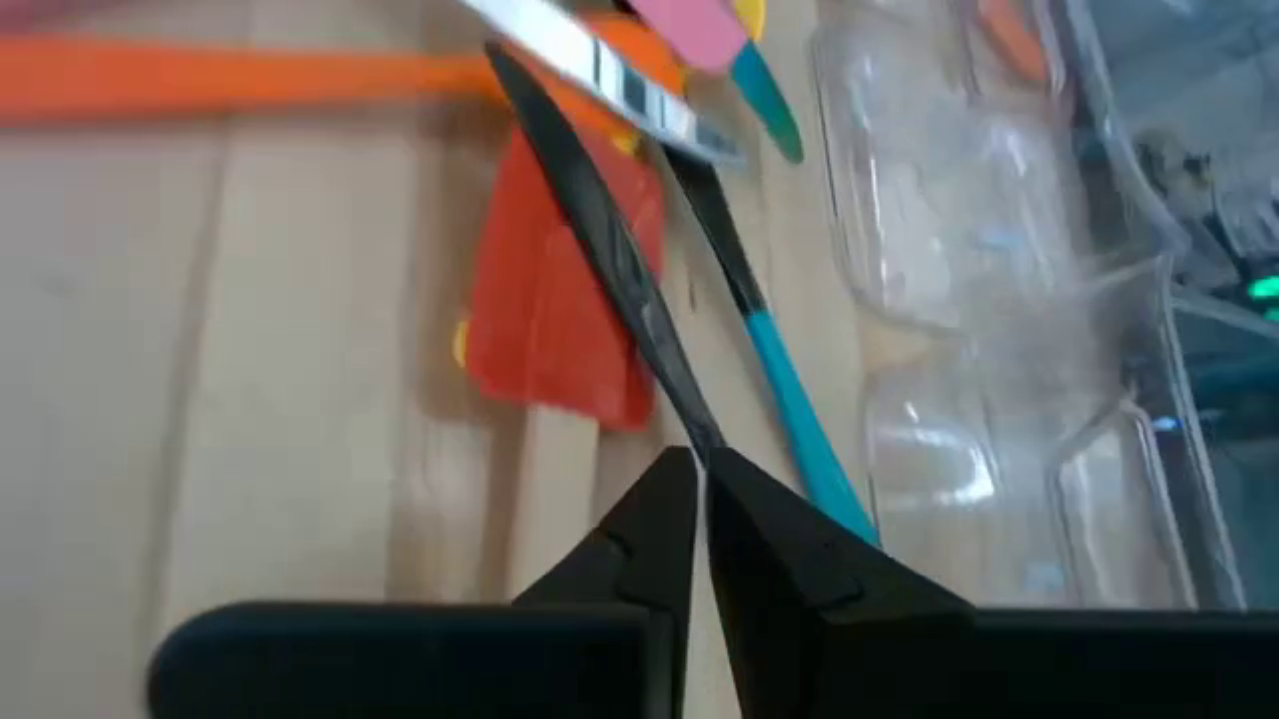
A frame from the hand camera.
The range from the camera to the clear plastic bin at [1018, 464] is 29.8 cm.
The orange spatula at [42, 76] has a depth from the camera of 13.9 cm.
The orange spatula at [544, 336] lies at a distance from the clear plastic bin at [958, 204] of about 25.4 cm.
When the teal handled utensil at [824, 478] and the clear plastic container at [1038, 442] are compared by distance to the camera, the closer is the teal handled utensil.
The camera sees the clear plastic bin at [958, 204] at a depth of 32.7 cm.
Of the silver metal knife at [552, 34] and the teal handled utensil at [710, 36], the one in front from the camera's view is the silver metal knife.
